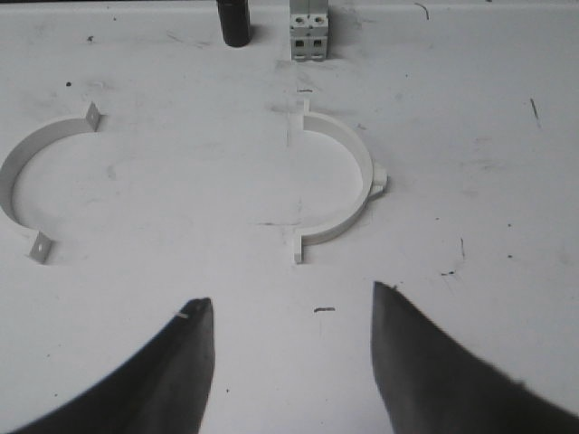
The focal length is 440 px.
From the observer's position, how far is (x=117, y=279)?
34.8 cm

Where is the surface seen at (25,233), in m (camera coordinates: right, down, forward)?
(-0.202, 0.021, 0.347)

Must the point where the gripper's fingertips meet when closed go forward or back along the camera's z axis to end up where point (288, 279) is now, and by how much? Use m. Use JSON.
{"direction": "forward", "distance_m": 0.226}

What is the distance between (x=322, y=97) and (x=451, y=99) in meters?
0.120

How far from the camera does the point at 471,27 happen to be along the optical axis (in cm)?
45.9

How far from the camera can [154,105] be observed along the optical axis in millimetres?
428

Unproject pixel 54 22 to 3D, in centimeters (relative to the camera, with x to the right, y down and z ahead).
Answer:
(-25.1, -20.0, 48.7)

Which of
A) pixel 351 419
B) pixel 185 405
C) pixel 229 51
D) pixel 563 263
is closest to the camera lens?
pixel 185 405

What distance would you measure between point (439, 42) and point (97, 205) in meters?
0.361

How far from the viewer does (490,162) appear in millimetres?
383

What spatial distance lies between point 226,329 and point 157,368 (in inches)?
10.04

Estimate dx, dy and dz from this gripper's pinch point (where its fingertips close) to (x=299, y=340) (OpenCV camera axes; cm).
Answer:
(0.7, 6.4, 20.4)

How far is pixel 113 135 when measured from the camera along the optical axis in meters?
0.412

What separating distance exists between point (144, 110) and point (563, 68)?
401 mm

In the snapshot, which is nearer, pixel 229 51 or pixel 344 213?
pixel 344 213

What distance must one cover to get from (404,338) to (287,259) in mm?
263

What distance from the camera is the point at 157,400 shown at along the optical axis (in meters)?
0.073

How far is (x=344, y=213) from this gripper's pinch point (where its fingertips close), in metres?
0.236

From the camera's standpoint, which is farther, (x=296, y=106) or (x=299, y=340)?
(x=296, y=106)

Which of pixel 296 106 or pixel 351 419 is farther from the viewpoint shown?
pixel 296 106

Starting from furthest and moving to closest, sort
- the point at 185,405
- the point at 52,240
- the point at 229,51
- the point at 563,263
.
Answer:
the point at 229,51 > the point at 52,240 > the point at 563,263 > the point at 185,405

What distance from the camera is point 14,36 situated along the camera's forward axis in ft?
1.572

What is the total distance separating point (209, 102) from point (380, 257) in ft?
0.713

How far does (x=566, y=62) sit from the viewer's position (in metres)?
0.432

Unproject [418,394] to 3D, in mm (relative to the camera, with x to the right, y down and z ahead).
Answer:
(24, 35, 83)

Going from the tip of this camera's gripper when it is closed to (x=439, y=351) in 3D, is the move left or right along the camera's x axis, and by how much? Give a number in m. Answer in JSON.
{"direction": "right", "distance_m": 0.025}

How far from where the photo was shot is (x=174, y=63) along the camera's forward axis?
0.452 meters
